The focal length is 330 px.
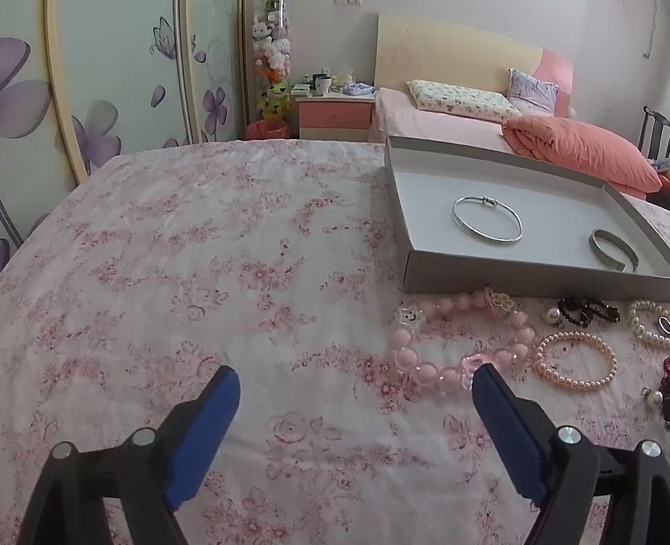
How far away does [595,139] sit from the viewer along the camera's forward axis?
947mm

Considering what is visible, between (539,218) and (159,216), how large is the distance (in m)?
0.379

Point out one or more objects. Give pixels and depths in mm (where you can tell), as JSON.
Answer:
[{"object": "pink nightstand", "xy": [335, 116], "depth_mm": 1783}, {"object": "big-bead pink bracelet", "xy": [427, 376]}, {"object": "bed", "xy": [464, 124], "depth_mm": 1453}]

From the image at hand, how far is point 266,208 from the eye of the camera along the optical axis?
28.2 cm

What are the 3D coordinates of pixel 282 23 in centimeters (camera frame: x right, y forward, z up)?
(-34.2, 151.9, 149.4)

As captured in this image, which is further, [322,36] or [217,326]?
[322,36]

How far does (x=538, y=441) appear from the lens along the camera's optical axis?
0.062 metres

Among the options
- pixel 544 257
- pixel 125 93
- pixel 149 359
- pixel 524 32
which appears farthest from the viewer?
pixel 524 32

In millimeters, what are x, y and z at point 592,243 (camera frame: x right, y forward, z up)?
(258, 251, 33)

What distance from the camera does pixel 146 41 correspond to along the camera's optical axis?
2.710 feet

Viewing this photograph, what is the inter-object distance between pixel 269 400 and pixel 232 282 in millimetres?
91

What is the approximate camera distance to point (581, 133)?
3.187 ft

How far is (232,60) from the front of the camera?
1646 millimetres

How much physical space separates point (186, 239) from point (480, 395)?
240 millimetres

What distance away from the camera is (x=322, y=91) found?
1743 mm

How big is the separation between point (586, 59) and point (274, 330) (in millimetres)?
2909

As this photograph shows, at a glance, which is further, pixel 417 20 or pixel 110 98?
pixel 417 20

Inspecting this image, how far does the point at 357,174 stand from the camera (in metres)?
0.334
